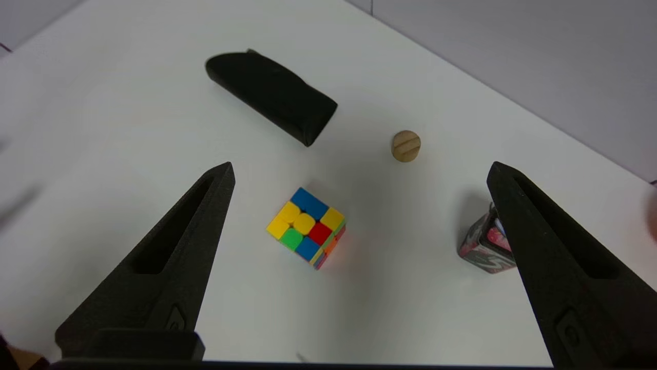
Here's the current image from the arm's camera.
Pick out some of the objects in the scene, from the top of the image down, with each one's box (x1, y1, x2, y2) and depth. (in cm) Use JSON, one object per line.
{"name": "round wooden disc", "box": [392, 131, 421, 162], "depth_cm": 39.6}
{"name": "rubik's cube", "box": [266, 188, 346, 270], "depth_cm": 32.3}
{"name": "small black box", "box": [458, 207, 516, 273], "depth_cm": 29.0}

